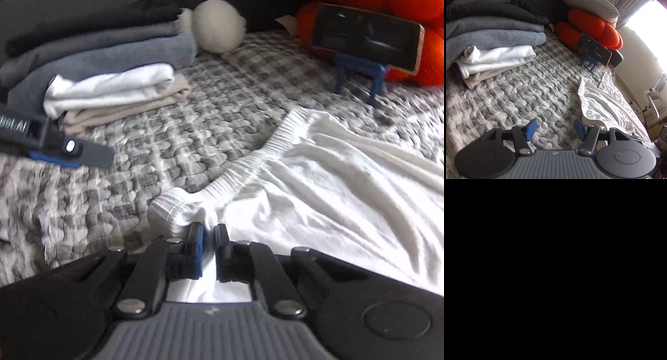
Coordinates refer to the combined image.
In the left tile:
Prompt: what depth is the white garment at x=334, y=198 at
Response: 19.4cm

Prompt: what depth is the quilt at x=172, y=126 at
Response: 31.6cm

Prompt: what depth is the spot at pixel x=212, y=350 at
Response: 4.3cm

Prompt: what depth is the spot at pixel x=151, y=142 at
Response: 29.7cm

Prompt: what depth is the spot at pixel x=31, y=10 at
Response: 38.1cm

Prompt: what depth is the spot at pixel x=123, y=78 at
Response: 29.8cm

